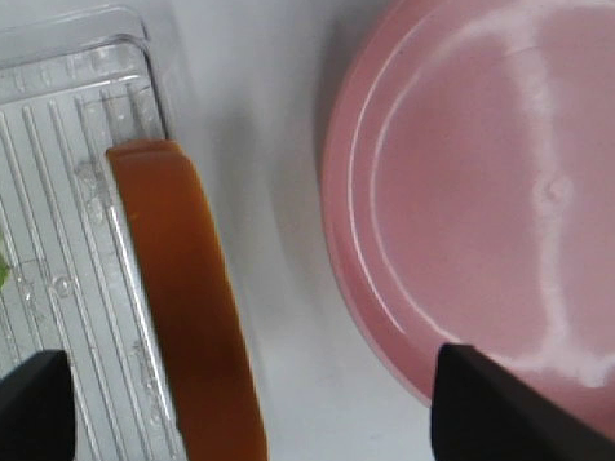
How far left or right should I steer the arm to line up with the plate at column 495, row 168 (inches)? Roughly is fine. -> My estimate is 4 in right.
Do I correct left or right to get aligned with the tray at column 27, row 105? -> Left, as far as I can tell.
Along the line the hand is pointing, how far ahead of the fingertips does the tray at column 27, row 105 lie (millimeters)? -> Approximately 165 mm.
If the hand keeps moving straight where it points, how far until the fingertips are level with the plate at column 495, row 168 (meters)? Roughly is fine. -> 0.15 m along the approach axis.
